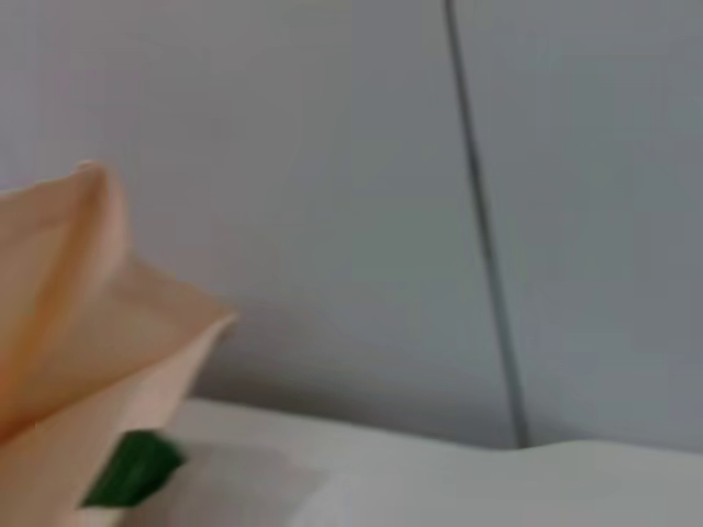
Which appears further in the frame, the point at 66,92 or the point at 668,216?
the point at 66,92

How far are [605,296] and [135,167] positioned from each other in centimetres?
29.5

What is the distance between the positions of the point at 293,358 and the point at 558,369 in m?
0.17

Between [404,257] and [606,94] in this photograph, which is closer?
[606,94]

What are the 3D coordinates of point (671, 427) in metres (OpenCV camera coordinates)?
(0.157, 0.082, 0.338)

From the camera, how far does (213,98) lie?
38.2 cm

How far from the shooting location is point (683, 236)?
29.8cm

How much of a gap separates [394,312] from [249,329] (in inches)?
4.55

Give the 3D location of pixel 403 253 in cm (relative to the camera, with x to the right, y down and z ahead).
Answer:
(2.5, -0.7, 36.8)

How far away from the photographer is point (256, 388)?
469 mm

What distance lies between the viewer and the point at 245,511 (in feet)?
1.17

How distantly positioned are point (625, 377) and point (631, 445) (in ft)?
0.13

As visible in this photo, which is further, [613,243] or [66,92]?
[66,92]

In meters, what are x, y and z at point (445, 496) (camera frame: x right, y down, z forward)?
(0.044, 0.117, 0.338)

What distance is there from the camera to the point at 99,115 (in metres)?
0.43

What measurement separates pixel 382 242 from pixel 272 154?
81mm

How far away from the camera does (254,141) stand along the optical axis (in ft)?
1.25

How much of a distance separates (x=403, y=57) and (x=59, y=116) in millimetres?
251

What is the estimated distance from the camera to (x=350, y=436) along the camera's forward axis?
15.94 inches

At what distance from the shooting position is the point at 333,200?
0.37m

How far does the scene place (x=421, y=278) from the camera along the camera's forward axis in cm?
37.0
